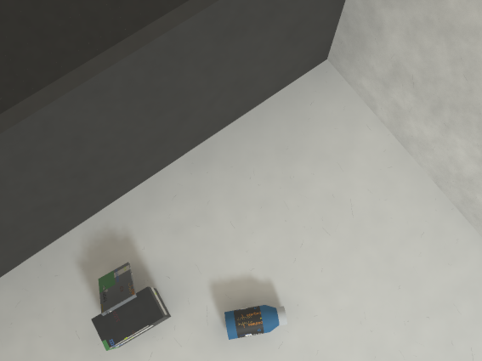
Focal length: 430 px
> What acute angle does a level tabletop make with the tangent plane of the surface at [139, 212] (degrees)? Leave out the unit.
0
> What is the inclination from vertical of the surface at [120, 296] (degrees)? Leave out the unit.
43
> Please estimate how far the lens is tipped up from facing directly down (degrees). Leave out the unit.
17
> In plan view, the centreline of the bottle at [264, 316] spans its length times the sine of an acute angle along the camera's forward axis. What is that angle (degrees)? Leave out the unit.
9
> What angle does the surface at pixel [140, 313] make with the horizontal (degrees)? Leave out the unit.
0
